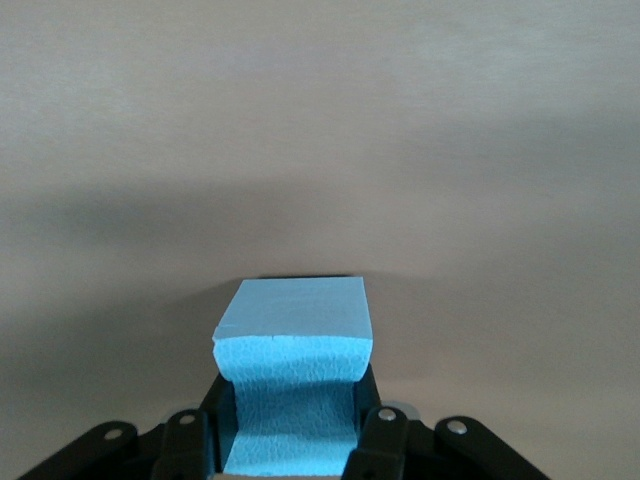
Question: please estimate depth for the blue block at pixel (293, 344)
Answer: Approx. 13.5 centimeters

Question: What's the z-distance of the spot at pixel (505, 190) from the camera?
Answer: Approx. 18.8 centimeters

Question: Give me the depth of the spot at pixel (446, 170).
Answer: Approx. 18.6 centimeters

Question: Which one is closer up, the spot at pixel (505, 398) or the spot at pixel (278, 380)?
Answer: The spot at pixel (278, 380)

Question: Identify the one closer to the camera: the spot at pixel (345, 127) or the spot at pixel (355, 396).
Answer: The spot at pixel (355, 396)

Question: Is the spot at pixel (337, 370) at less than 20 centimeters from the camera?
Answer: Yes

